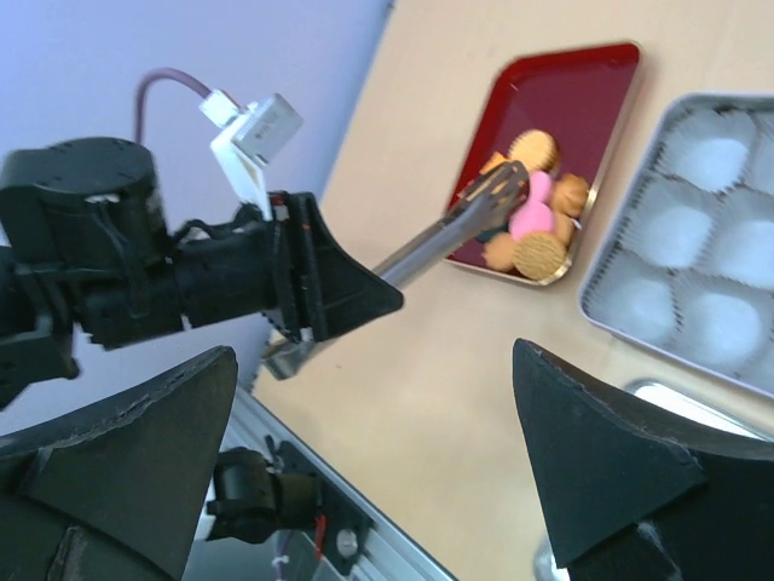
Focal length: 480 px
### Sideways direction to move the gripper away from the orange cookie at x=498, y=251?
A. left B. right
A

### To be placed on the red tray at x=573, y=93, does the pink cookie at x=533, y=217 have to go down or up in the frame?
A. up B. down
A

### If the orange cookie at x=498, y=251 had to go to where the pink cookie at x=533, y=217 is, what would the move be in the camera's left/right, up/down and forward/back directions?
A. 3 centimeters to the right, 3 centimeters down, 3 centimeters back B. 3 centimeters to the left, 3 centimeters down, 3 centimeters back C. 3 centimeters to the right, 3 centimeters up, 3 centimeters back D. 3 centimeters to the left, 3 centimeters up, 3 centimeters back
C

